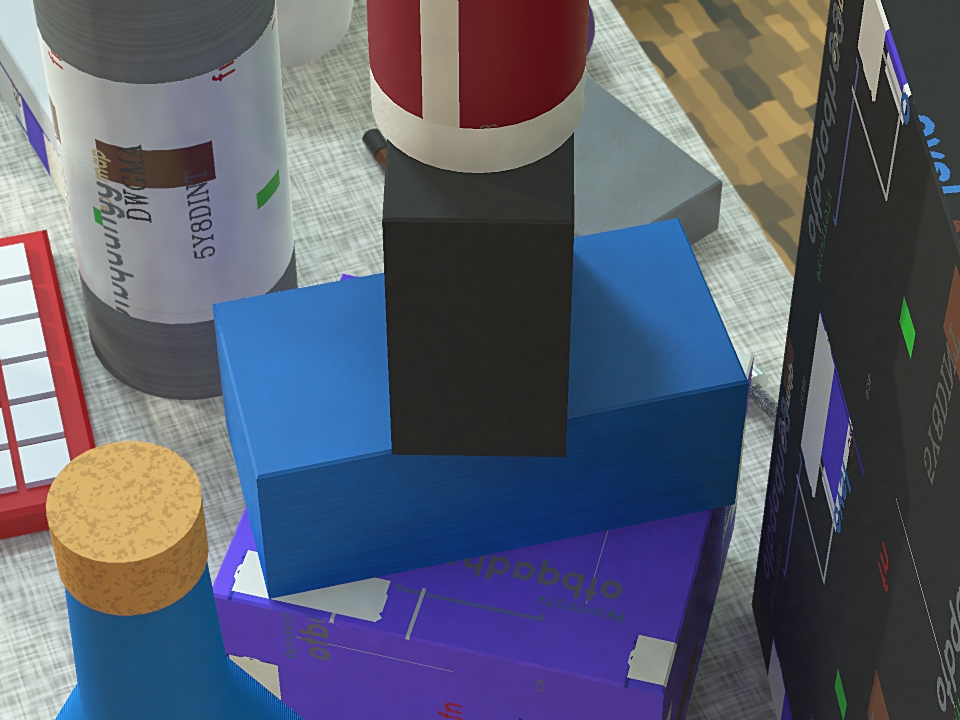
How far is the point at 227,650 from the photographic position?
2.489 ft

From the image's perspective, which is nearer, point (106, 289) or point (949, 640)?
point (949, 640)

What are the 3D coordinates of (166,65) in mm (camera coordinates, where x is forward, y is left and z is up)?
(800, 96, 90)

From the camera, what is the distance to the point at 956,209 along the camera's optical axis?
0.57 meters

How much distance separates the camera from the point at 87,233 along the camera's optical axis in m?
0.87

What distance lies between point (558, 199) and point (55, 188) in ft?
1.29

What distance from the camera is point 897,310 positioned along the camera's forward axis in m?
0.62

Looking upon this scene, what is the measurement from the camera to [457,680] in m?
0.74

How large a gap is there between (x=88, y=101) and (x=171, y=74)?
3.2 cm

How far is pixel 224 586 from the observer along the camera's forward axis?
0.74 meters

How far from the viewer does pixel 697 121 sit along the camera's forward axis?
7.735ft

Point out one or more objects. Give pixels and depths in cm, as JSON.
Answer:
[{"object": "box", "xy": [447, 508], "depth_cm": 72.7}]

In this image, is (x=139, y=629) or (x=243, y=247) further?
(x=243, y=247)

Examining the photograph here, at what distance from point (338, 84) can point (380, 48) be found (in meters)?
0.40

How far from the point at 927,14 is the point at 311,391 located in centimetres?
20.5

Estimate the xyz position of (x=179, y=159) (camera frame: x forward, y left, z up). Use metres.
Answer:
(0.830, 0.096, 0.064)

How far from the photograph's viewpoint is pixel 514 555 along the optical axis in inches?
29.46

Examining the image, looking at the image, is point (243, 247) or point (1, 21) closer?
point (243, 247)
